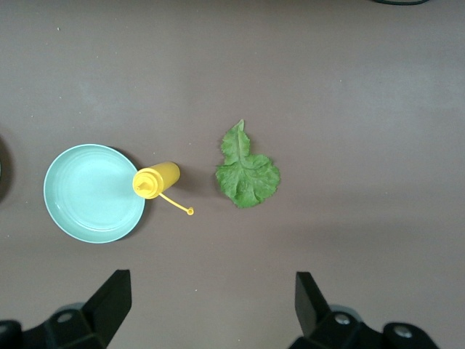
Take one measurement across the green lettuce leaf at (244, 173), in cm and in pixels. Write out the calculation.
Real size ≈ 14.2 cm
Edges: (222, 141), (263, 199)
Size in pixels = √((263 − 222)² + (199 − 141)²) = 71 px
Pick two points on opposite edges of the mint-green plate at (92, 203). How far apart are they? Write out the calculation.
Real size ≈ 19.6 cm
Edges: (79, 146), (105, 242)
Size in pixels = √((105 − 79)² + (242 − 146)²) = 99 px
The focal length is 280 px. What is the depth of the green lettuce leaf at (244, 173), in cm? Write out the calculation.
Depth = focal length × real size ÷ size in pixels = 280 × 14.2 ÷ 71 = 56.0 cm
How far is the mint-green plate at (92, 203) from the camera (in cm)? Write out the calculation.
Depth = focal length × real size ÷ size in pixels = 280 × 19.6 ÷ 99 = 55.4 cm
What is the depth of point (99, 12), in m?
0.522
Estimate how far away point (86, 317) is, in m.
0.112
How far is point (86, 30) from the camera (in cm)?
52.6
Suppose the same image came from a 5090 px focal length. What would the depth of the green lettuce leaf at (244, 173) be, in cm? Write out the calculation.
Depth = focal length × real size ÷ size in pixels = 5090 × 14.2 ÷ 71 = 1018.0 cm
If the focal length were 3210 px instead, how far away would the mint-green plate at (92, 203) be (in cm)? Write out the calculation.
Depth = focal length × real size ÷ size in pixels = 3210 × 19.6 ÷ 99 = 635.5 cm
